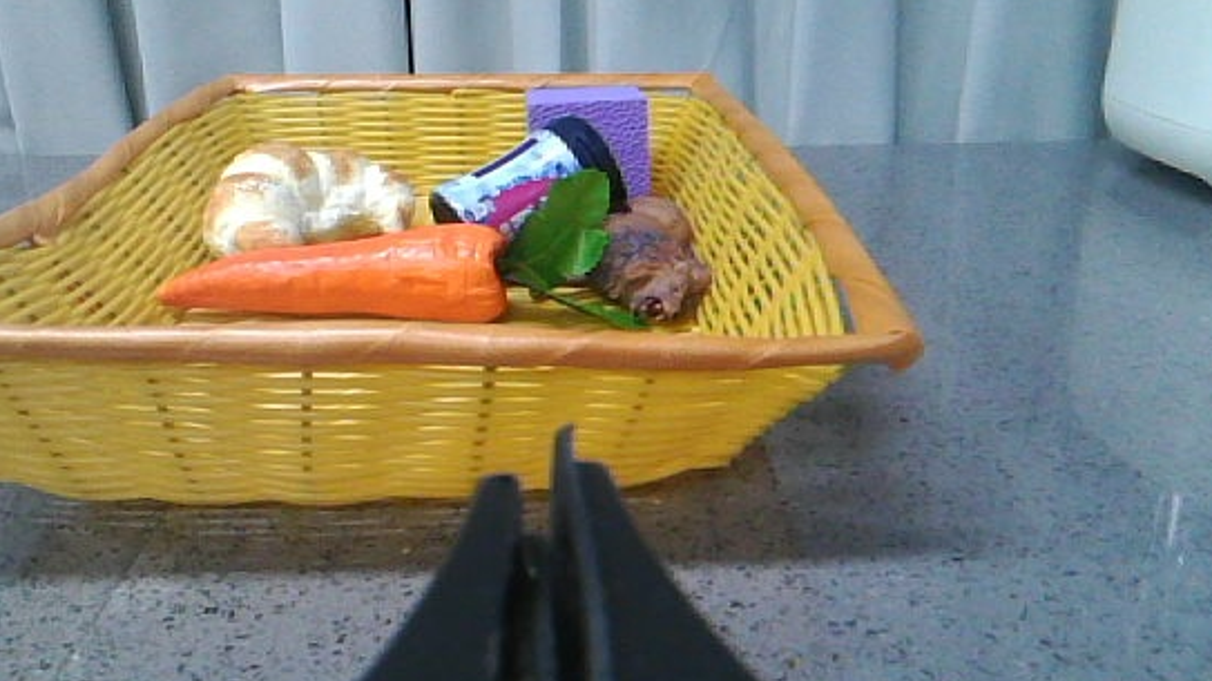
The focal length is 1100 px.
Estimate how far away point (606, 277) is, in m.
0.45
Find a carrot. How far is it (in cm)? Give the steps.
Position in the image: (420, 273)
Edges: (188, 272), (496, 272)
Size in pixels = 496 - 188 = 308 px
True size ≈ 12.6 cm
Depth = focal length * true size / size in pixels = 1100 * 12.6 / 308 = 45.0 cm
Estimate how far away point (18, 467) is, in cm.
29.9
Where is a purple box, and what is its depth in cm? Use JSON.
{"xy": [617, 110], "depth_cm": 53.3}
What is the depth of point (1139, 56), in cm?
64.1
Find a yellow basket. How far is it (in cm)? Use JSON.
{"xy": [18, 336], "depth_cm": 26.2}
